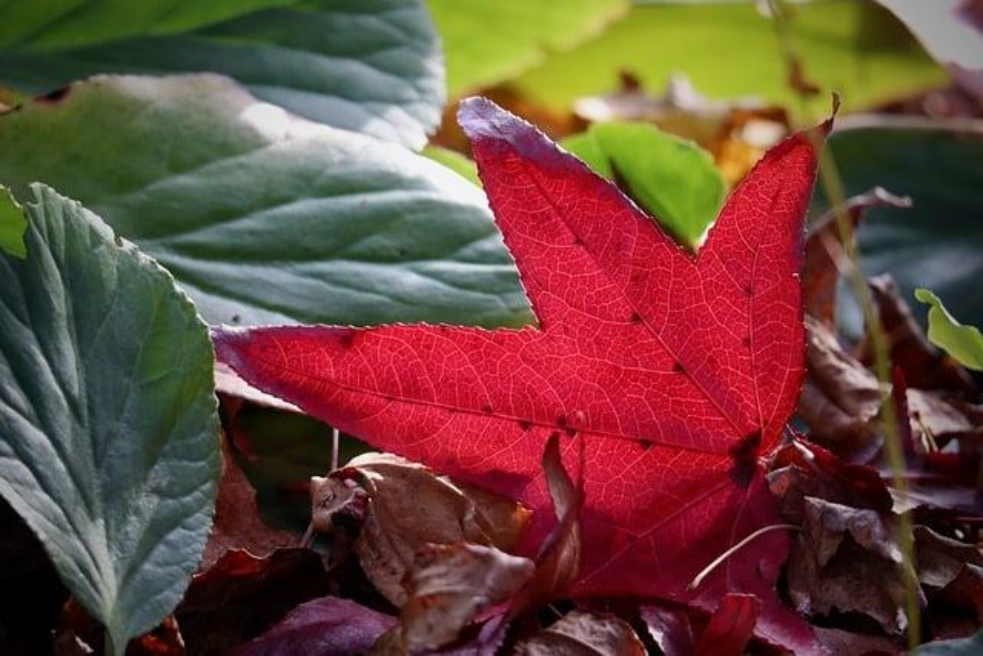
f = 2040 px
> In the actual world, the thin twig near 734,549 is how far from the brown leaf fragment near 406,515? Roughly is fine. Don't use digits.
Fifty-four millimetres
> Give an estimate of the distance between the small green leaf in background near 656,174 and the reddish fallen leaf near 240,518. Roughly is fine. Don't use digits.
One hundred thirty-seven millimetres
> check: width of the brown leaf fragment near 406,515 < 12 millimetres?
Nope
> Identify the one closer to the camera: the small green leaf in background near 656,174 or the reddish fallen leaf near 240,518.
The reddish fallen leaf
